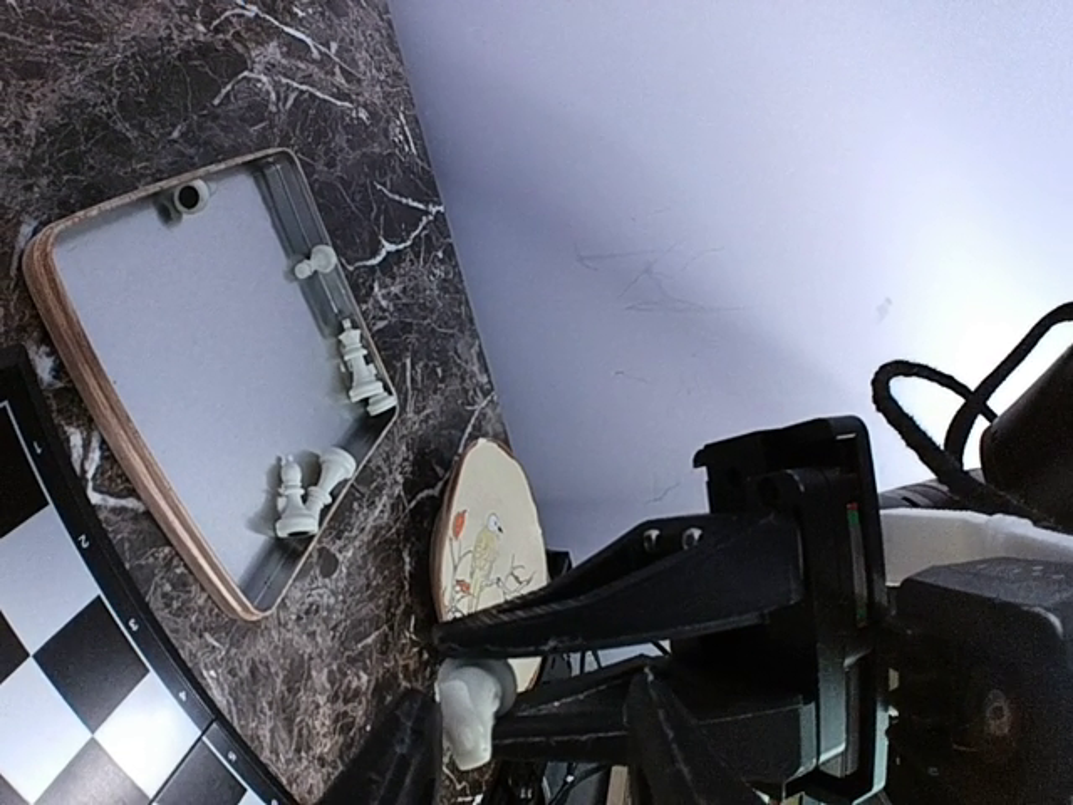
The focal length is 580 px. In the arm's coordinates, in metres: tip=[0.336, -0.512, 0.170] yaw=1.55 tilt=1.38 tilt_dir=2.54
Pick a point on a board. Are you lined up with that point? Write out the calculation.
Board: pixel (109, 721)
Where the gripper would land if lowered vertically: (535, 710)
Error right in the picture ≈ 0.001 m
Error up in the picture ≈ -0.018 m
Picture right, in the arm's axes = (cos(yaw), sin(yaw)) = (cos(1.55), sin(1.55)) = (0.021, 1.000)
Picture up, in the arm's axes = (-sin(yaw), cos(yaw)) = (-1.000, 0.021)
Move = error right · picture right + error up · picture up = 0.001 · (0.021, 1.000) + (-0.018) · (-1.000, 0.021) = (0.018, 0.001) m
Goal = tip + move = (0.336, -0.512) + (0.018, 0.001) = (0.354, -0.511) m
Length of the move = √(0.018² + 0.001²) = 0.018 m
Lined up (within 0.02 m)? 0.018 < 0.02, so yes
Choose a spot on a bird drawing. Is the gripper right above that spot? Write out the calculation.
Bird drawing: pixel (487, 545)
Where the gripper would land if lowered vertically: (535, 710)
Error right in the picture ≈ 0.287 m (measured parallel to the ground, though from here the point appears left of the landing spot)
Error up in the picture ≈ 0.131 m
Picture right, in the arm's axes = (cos(yaw), sin(yaw)) = (cos(1.55), sin(1.55)) = (0.021, 1.000)
Picture up, in the arm's axes = (-sin(yaw), cos(yaw)) = (-1.000, 0.021)
Move = error right · picture right + error up · picture up = 0.287 · (0.021, 1.000) + 0.131 · (-1.000, 0.021) = (-0.125, 0.290) m
Goal = tip + move = (0.336, -0.512) + (-0.125, 0.290) = (0.211, -0.222) m
Length of the move = √((-0.125)² + 0.290²) = 0.316 m
Lined up (within 0.02 m)? 0.316 ≥ 0.02, so no
